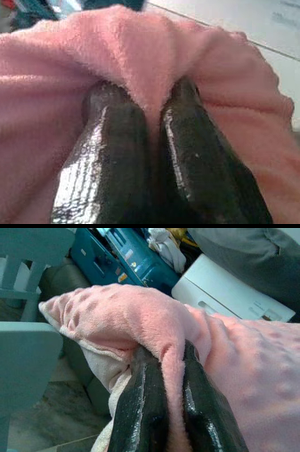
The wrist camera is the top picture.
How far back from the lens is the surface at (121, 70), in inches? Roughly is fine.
3
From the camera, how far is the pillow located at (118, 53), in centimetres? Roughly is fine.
9
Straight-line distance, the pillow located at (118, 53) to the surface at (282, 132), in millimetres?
64
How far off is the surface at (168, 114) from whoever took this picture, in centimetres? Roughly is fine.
7
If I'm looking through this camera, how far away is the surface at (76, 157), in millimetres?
66
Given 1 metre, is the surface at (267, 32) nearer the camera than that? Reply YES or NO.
YES.
